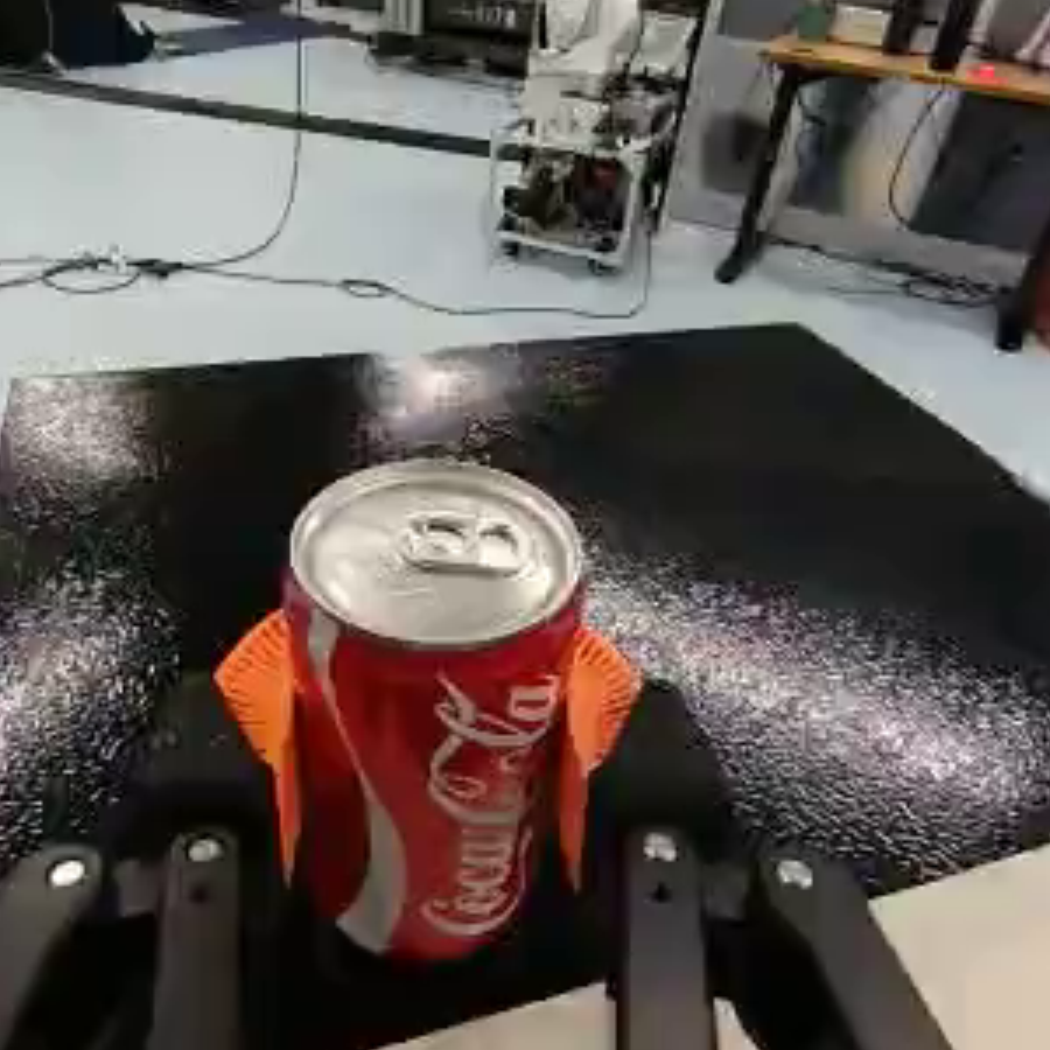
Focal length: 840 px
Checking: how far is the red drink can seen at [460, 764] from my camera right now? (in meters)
The red drink can seen at [460, 764] sits about 0.164 m away.

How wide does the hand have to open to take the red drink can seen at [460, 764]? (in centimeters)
Close to 5.2 cm.

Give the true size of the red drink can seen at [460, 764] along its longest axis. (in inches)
Probably 4.5 in.

